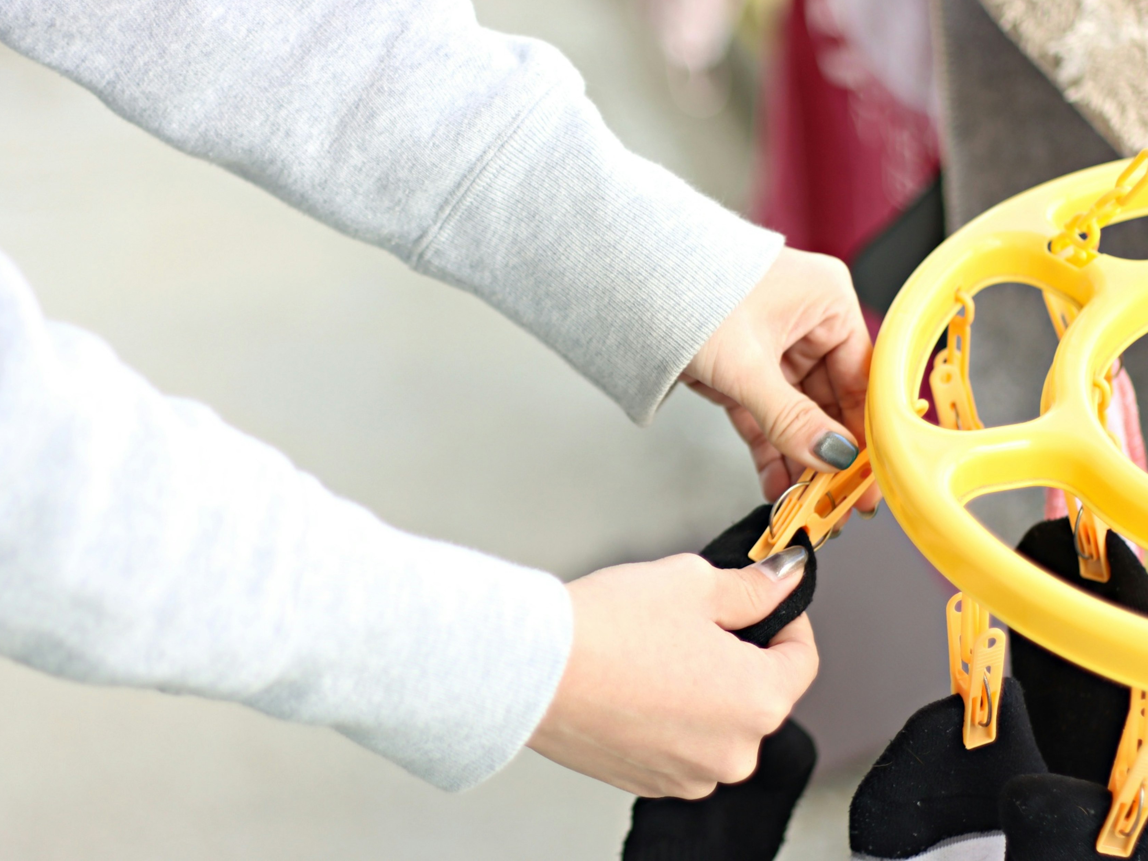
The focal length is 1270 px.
Prompt: Tell me which of the plastic clip located at (x=975, y=667) and the black sock located at (x=780, y=753) is more distant from the lens.
Response: black sock

Prompt: Find the real distance, not the image one, between the plastic clip located at (x=975, y=667) and the black sock located at (x=780, y=753). Measure in cm. Number only.
Response: 10.3

Prompt: Identify whichever of the point at (x=249, y=110) and the point at (x=737, y=615) lies farther from the camera.
Response: point at (x=249, y=110)

